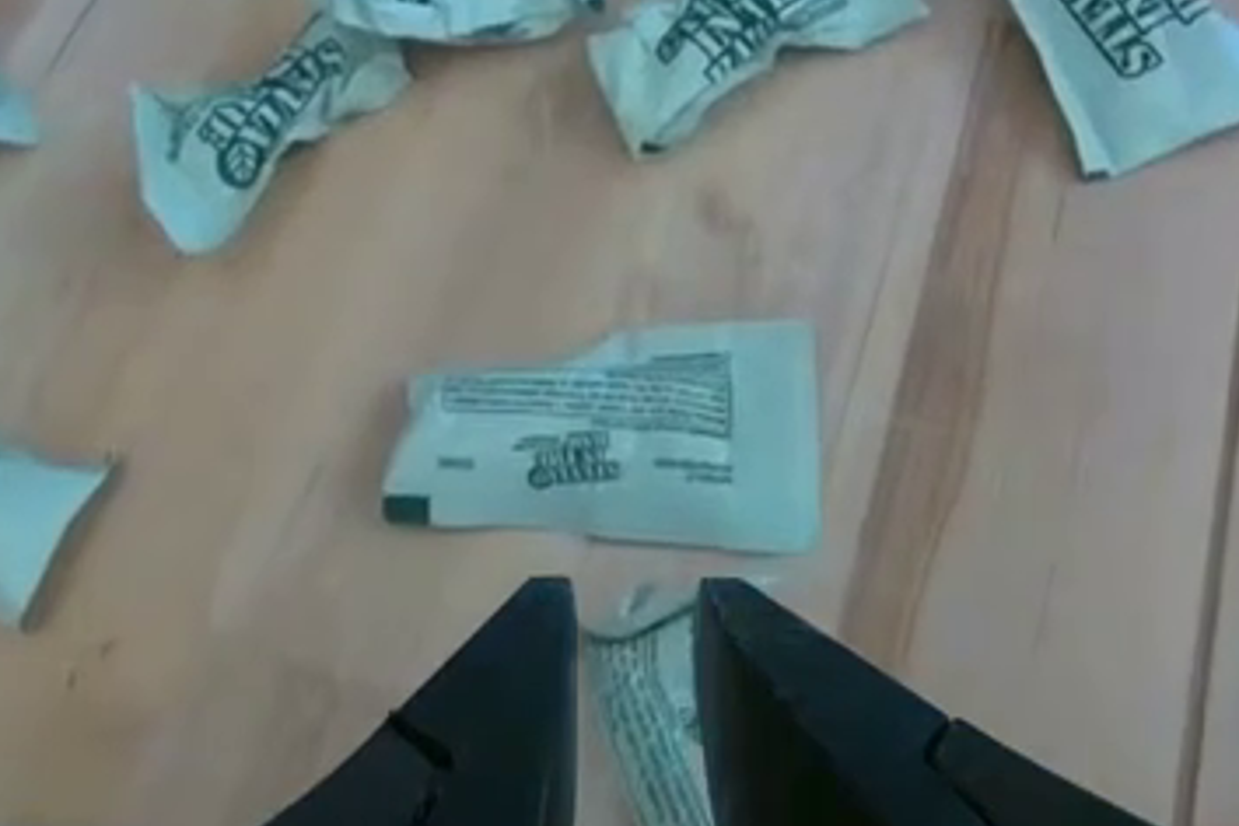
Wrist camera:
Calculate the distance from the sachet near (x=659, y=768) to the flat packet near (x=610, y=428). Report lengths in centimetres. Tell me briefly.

I'd say 5 cm.

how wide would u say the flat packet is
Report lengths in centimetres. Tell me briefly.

That'd be about 3 cm.

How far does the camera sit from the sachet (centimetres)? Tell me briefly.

Roughly 14 cm.

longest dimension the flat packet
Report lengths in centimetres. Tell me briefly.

Probably 6 cm.

